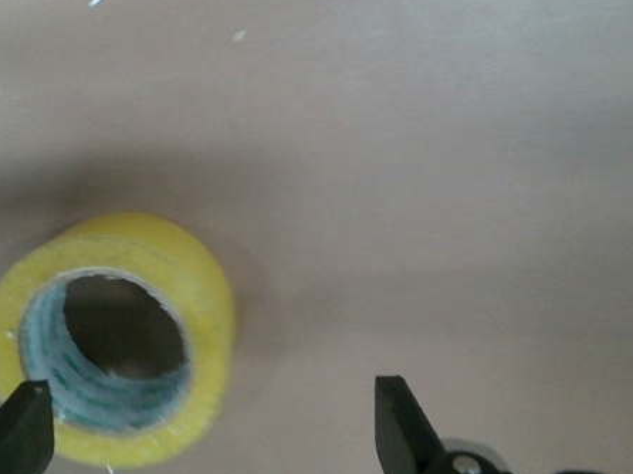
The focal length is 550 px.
the tape at (x=115, y=420) forward offset from fingertips along the tool axis: 7.9 cm
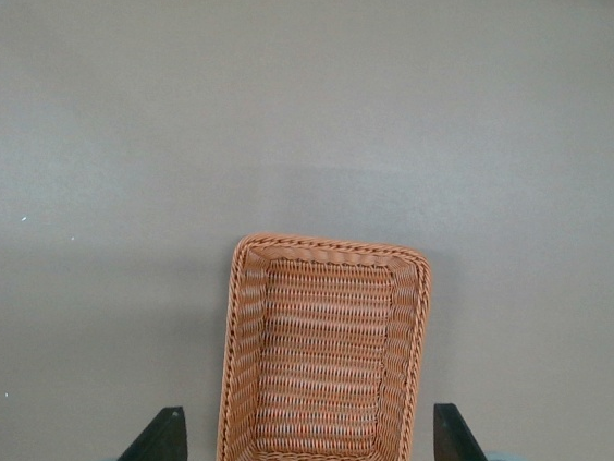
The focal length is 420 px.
the basket at (x=327, y=317) forward offset from fingertips along the tool axis: 40.2 cm
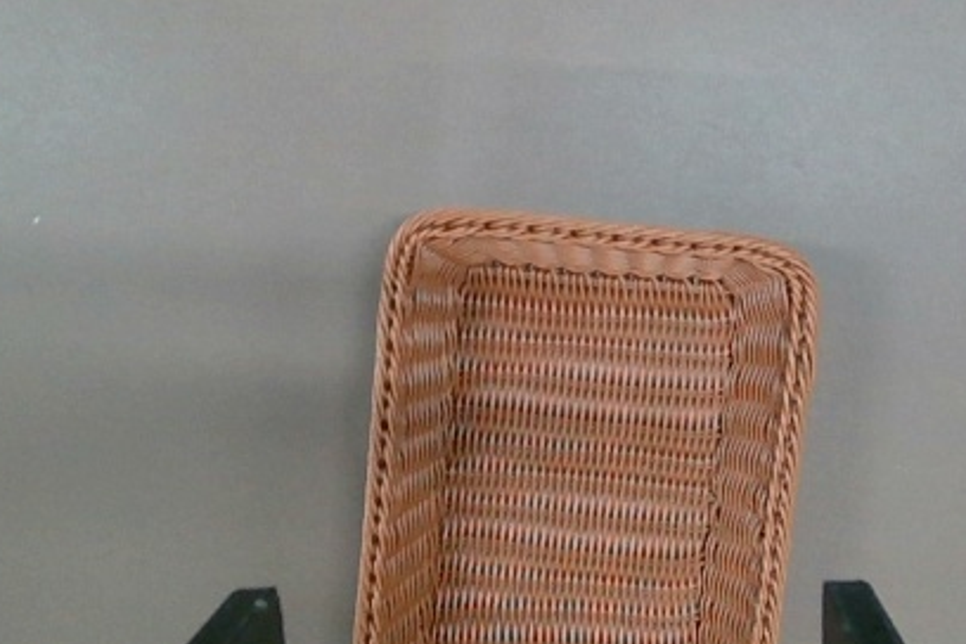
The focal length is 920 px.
the basket at (x=590, y=394) forward offset from fingertips along the tool axis: 40.1 cm
